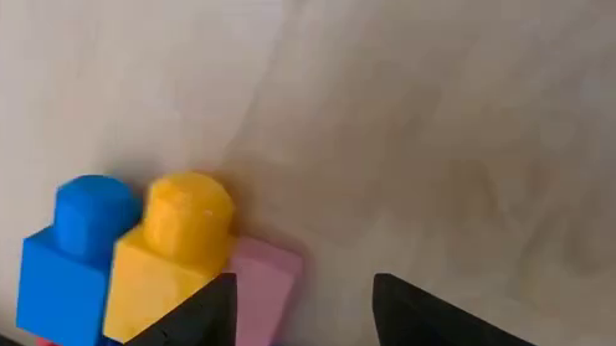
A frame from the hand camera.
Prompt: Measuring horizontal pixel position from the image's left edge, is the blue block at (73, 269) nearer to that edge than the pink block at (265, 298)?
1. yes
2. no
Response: 1

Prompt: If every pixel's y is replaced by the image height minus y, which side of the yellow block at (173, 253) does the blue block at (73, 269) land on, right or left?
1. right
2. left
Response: 2

